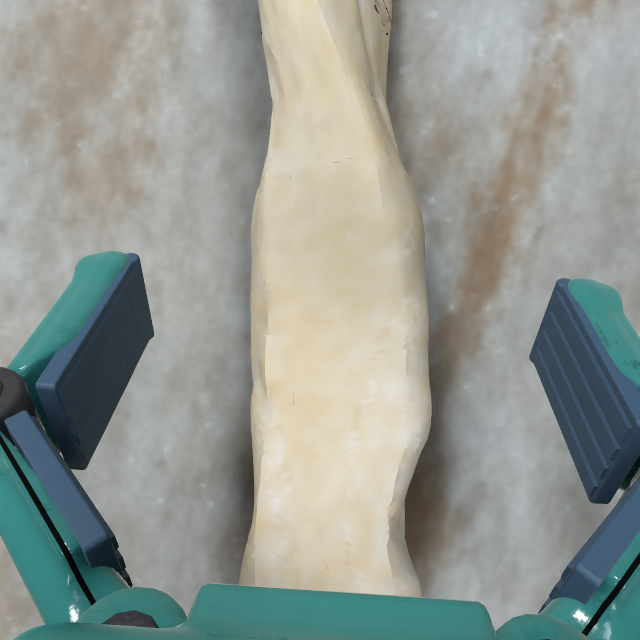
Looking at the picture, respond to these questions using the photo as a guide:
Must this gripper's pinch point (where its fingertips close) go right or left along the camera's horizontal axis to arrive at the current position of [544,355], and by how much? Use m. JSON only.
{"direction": "right", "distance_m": 0.048}

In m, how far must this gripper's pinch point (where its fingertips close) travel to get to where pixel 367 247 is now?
0.024

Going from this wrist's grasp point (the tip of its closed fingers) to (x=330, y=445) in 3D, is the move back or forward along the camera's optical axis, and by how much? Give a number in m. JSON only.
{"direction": "forward", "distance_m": 0.018}

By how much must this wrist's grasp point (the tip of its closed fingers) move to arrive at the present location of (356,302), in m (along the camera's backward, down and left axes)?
(-0.018, -0.001, -0.004)

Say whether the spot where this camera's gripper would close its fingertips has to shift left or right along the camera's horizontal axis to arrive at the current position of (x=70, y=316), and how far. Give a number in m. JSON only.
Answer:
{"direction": "left", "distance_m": 0.055}

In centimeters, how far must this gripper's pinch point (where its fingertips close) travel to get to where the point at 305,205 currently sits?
3.6

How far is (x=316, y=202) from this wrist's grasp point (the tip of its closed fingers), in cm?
3.5

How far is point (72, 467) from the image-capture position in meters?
0.109

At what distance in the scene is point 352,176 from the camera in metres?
0.150

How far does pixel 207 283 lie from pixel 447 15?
4.87 inches

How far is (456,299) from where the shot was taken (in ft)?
0.628

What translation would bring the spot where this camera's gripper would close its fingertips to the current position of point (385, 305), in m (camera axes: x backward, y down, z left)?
(-0.017, 0.000, -0.012)

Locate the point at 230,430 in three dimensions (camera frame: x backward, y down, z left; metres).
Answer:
(-0.193, 0.038, 0.031)

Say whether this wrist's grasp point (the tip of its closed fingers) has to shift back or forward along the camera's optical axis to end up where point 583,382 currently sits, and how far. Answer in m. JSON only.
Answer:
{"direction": "back", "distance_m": 0.025}

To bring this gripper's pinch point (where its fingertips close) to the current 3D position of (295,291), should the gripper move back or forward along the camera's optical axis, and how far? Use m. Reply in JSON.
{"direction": "forward", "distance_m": 0.023}

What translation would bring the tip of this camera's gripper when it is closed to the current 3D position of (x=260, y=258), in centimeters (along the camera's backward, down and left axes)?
(-2.6, -1.4, 2.3)

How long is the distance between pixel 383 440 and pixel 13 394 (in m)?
0.094

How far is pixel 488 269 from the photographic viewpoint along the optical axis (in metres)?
0.191

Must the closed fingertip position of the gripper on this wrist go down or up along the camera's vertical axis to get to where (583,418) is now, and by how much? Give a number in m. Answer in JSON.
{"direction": "down", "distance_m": 0.023}

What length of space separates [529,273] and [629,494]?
0.386ft
